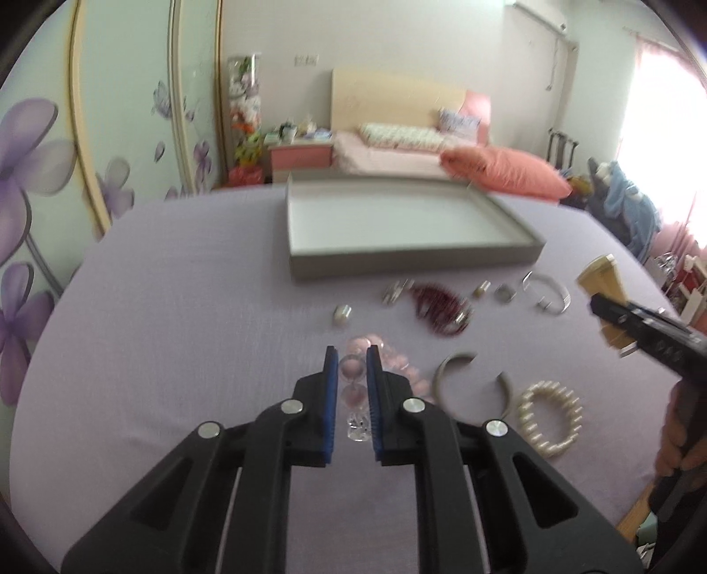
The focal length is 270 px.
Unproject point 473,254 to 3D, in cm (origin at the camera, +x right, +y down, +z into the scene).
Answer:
(13.9, -3.9, 28.8)

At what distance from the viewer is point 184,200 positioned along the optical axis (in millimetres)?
385

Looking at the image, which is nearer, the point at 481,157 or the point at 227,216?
the point at 227,216

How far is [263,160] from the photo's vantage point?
1.857 meters

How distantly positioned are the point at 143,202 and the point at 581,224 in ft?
4.782

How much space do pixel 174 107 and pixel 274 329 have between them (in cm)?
143.5

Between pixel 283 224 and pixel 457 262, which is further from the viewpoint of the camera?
pixel 283 224

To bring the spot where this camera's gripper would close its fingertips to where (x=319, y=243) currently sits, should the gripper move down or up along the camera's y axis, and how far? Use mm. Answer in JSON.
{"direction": "up", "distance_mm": 85}

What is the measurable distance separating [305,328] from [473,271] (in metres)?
0.199

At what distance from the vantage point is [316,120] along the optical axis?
6.177ft

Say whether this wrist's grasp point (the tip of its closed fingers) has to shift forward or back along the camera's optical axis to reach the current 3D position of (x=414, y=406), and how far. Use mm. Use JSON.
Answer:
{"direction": "back", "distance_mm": 59}

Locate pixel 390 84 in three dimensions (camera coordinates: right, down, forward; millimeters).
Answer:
(309, -1635, 1717)

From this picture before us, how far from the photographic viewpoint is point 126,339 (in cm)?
18.5

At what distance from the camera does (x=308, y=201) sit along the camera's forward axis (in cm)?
37.5

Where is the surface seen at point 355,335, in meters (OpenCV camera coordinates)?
(0.002, 0.038, 0.216)

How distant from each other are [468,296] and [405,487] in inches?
7.58

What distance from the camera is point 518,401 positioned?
0.173m

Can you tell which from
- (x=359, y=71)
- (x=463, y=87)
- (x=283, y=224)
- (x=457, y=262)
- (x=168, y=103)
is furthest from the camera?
(x=463, y=87)

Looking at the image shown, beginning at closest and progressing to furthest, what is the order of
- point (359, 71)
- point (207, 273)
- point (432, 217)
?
point (207, 273) → point (432, 217) → point (359, 71)

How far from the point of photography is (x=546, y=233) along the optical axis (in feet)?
1.320

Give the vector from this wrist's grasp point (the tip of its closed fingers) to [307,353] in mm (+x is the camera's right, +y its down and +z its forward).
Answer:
(-34, 15, 70)

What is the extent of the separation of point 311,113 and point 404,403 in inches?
90.61

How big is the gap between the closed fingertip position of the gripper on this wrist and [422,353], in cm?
9.7

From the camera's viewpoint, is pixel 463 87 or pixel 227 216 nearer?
pixel 227 216

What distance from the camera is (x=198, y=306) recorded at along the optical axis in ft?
0.736

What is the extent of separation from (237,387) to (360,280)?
0.152 m

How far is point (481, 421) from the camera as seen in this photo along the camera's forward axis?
163 millimetres
